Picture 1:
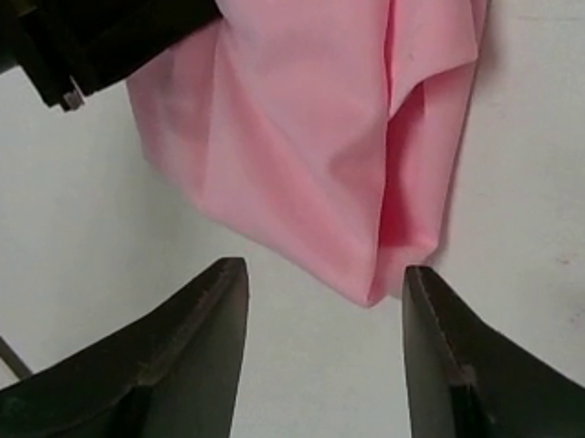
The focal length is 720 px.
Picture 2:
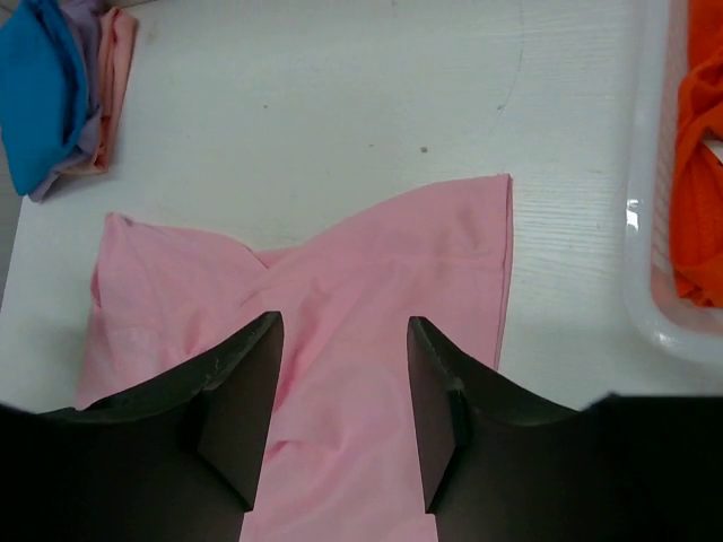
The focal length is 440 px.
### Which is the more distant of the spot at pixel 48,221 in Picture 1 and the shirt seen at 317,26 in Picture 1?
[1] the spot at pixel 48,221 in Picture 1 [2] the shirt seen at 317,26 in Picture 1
1

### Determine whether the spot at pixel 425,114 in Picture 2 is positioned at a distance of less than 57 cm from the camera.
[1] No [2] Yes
2

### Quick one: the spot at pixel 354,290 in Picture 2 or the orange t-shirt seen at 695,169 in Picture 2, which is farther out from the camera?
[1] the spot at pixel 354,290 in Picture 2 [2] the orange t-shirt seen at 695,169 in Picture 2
1

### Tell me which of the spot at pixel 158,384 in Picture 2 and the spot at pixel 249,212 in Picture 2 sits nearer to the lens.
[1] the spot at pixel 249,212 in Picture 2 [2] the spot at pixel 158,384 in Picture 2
2

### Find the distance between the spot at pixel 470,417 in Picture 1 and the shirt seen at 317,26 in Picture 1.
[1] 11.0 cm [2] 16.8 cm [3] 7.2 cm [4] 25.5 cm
4

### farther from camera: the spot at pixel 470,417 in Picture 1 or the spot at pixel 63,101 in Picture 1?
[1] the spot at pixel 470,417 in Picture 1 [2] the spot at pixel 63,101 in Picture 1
2

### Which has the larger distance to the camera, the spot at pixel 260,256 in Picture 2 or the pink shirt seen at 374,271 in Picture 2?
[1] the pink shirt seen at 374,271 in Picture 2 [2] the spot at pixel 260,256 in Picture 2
2

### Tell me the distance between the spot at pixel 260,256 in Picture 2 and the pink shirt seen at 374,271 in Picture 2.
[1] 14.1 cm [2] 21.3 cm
1

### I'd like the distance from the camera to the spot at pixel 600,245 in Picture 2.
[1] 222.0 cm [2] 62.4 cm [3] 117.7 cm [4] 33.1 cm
4

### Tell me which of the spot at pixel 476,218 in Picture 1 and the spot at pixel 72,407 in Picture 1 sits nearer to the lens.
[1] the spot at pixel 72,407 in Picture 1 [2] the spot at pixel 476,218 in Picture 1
1

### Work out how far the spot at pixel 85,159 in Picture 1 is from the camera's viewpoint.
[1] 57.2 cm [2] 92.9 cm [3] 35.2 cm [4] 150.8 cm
1

